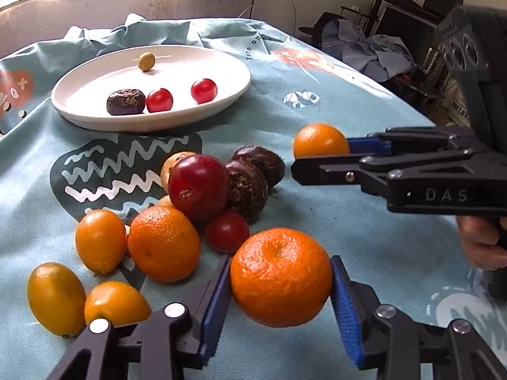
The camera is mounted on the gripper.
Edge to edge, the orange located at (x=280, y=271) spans four centimetres.
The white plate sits twenty-four centimetres from the camera.
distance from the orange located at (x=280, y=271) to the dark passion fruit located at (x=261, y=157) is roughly eleven centimetres
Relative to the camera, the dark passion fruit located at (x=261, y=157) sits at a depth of nineteen centimetres.
